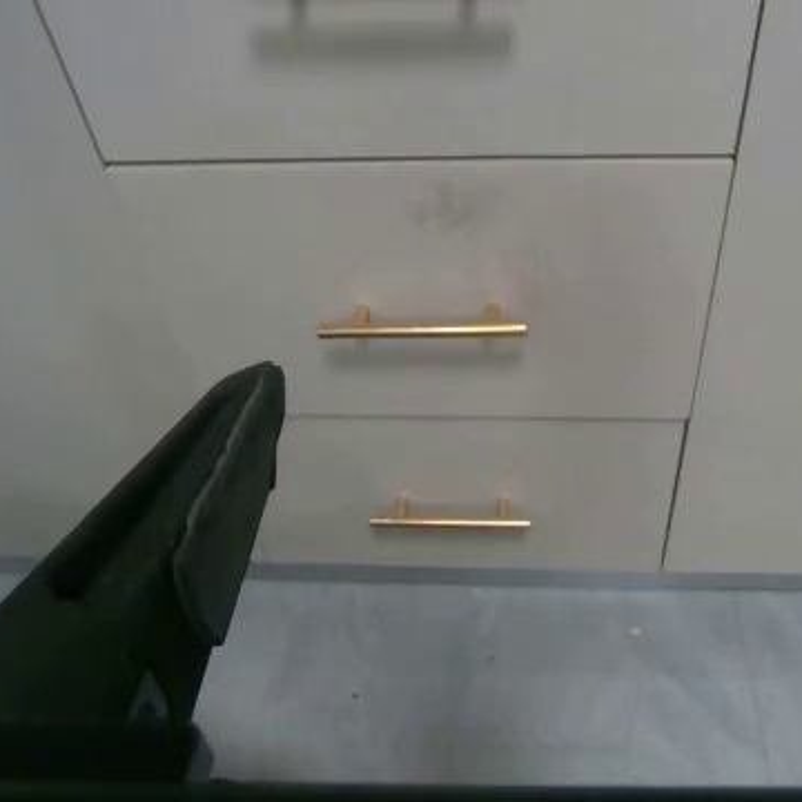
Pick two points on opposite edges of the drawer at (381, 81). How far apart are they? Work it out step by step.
True span ≈ 39.1 cm
Edges: (72, 81), (745, 81)
Span in the image = 745 - 72 = 673 px
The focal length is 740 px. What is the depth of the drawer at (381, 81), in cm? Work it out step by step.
Depth = focal length × true span / span in the image = 740 × 39.1 / 673 = 43.0 cm
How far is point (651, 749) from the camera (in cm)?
68.0
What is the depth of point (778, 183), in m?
0.456
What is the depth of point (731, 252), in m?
0.491
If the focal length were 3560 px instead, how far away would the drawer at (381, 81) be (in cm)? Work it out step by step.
Depth = focal length × true span / span in the image = 3560 × 39.1 / 673 = 206.8 cm
